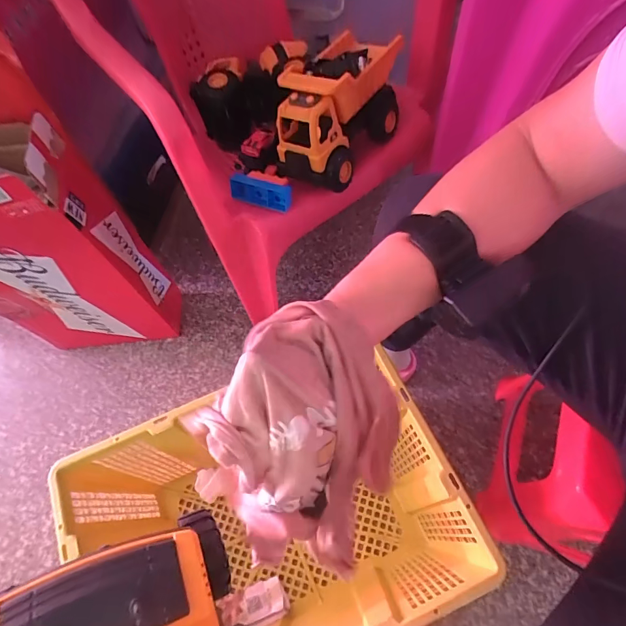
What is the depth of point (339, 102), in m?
0.51
